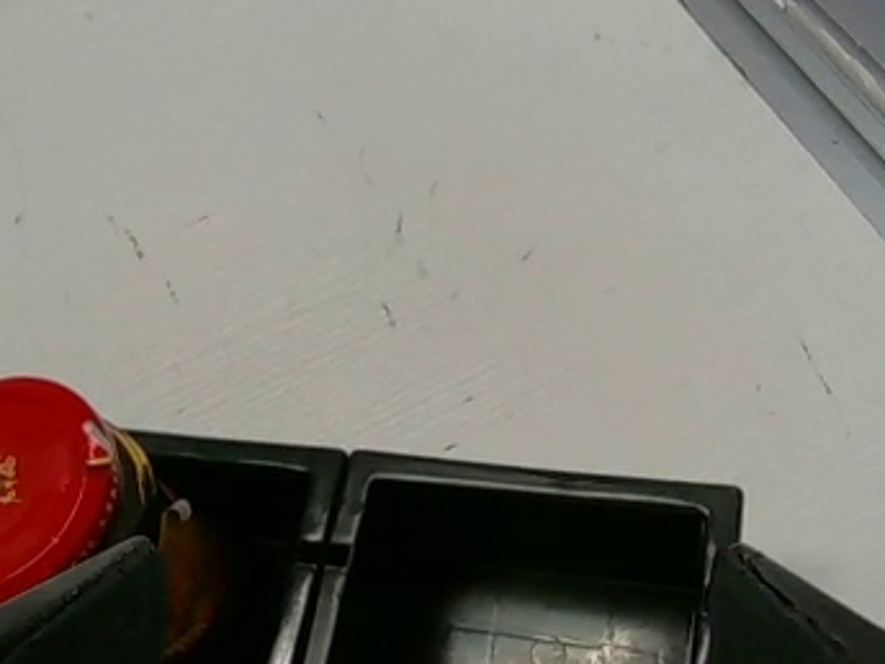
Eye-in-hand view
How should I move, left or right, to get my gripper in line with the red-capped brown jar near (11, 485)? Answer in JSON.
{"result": "left"}
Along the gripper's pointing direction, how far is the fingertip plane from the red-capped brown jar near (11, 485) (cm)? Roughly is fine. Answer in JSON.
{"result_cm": 8}
